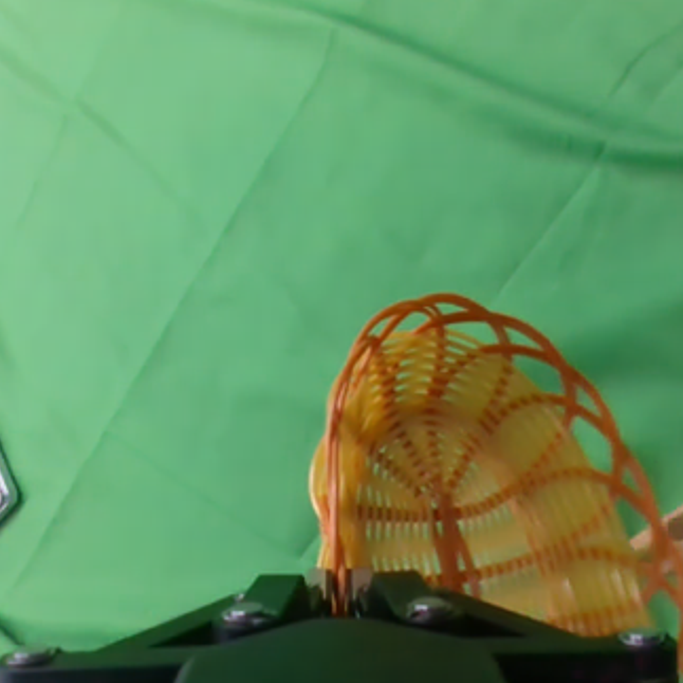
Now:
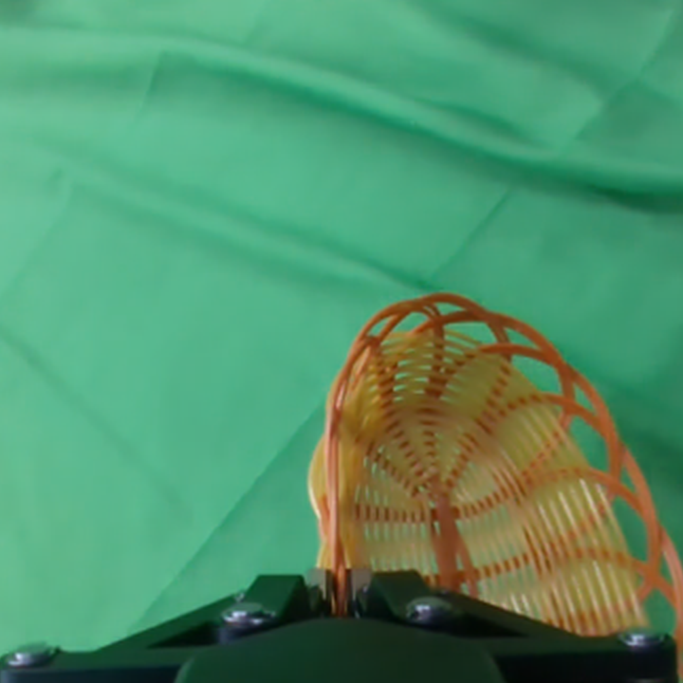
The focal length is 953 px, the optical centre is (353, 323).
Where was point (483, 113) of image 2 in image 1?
out of view
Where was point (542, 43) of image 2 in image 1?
out of view
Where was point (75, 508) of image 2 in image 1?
[135, 237]
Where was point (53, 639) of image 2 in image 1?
[125, 335]
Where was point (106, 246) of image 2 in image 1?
[147, 34]
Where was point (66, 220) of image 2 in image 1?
[121, 19]
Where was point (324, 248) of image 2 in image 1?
[289, 8]
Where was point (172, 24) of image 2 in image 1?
out of view
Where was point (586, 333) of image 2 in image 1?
[468, 44]
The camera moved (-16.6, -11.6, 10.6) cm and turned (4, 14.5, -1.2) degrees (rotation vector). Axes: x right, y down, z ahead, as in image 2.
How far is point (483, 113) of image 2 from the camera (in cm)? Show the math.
Same point in image 1: out of view, so can't triangulate
Estimated depth: about 42.7 cm
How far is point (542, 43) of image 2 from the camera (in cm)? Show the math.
Same point in image 1: out of view, so can't triangulate
Estimated depth: about 41.9 cm
